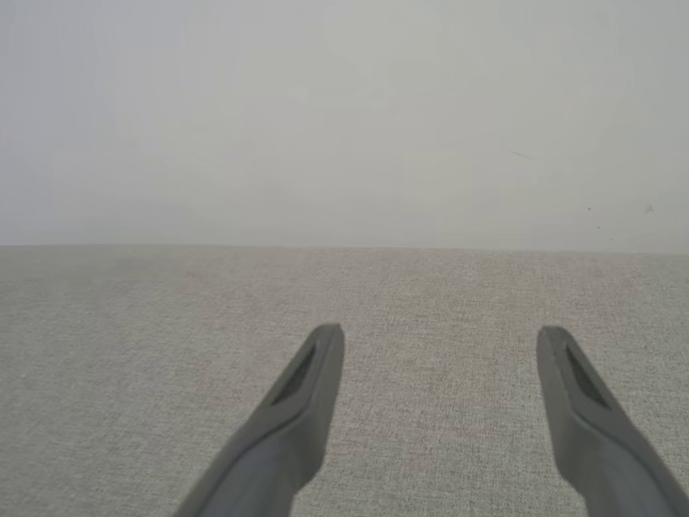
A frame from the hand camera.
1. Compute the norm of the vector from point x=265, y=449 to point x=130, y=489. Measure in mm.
The distance is about 181 millimeters.
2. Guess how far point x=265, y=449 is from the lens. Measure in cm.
Roughly 7.9 centimeters.
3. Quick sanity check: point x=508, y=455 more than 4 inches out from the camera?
yes
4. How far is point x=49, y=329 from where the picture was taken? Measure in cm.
37.3 centimeters from the camera.
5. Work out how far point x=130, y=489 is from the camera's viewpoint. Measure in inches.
Depth: 8.9 inches.
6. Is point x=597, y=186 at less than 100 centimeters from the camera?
yes
